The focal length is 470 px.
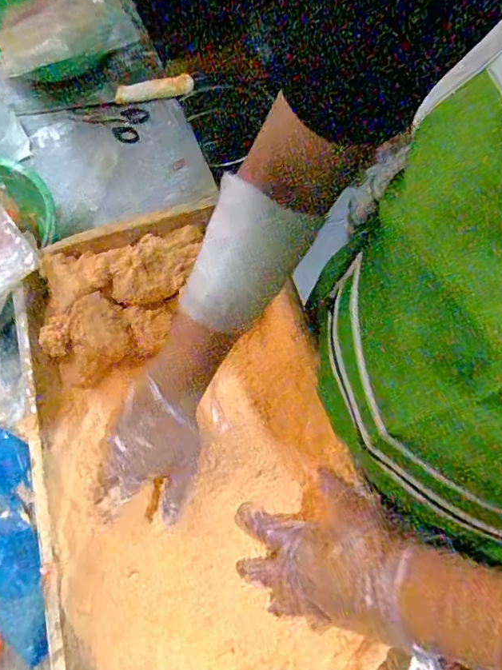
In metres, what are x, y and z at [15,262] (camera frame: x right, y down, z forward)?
(-0.277, -0.086, 0.514)

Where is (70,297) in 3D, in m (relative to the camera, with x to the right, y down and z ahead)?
(-0.227, -0.048, 0.561)

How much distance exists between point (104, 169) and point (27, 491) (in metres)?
0.54

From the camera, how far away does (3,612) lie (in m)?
0.53

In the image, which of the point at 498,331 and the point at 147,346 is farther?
the point at 147,346

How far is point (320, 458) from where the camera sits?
1.745 feet

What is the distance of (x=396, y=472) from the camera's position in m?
0.37

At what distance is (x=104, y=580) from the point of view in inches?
20.63

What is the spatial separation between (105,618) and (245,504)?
19.0 centimetres

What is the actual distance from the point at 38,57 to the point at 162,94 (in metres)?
0.25

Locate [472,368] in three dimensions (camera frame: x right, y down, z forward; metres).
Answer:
(0.130, 0.018, 0.316)

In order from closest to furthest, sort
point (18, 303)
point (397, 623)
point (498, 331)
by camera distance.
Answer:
1. point (498, 331)
2. point (397, 623)
3. point (18, 303)

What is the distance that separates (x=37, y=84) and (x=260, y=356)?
0.71 metres

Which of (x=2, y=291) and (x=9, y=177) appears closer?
(x=2, y=291)

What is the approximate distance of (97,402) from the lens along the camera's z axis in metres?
0.59

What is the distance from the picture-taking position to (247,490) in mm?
538

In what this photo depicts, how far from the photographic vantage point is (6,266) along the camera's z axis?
1.676 feet

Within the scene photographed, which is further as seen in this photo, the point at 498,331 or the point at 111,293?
the point at 111,293

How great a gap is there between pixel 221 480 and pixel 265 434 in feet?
0.26

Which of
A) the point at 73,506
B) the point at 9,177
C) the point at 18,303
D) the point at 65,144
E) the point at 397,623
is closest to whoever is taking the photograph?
the point at 397,623

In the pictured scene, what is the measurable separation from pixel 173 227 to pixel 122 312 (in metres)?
0.13

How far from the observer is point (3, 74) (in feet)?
2.56

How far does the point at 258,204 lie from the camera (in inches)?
16.02
